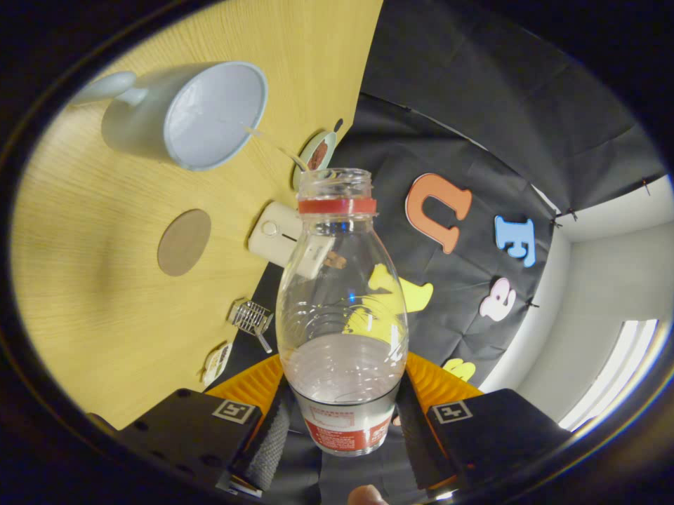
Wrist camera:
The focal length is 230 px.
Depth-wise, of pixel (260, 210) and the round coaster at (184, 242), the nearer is the round coaster at (184, 242).
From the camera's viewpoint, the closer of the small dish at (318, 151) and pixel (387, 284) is pixel (387, 284).
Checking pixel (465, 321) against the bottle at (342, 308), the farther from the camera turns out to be pixel (465, 321).
